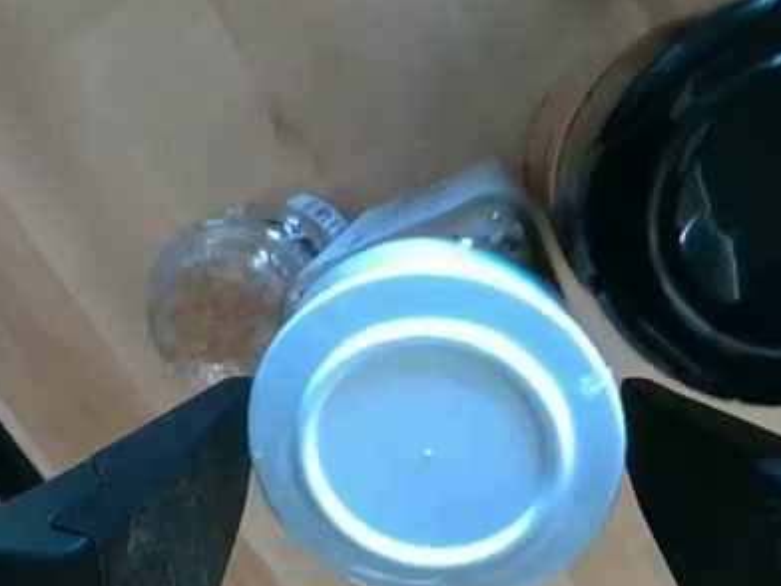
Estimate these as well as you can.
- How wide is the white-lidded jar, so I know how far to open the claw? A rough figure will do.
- 0.05 meters.
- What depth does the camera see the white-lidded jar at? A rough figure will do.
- 0.08 meters.
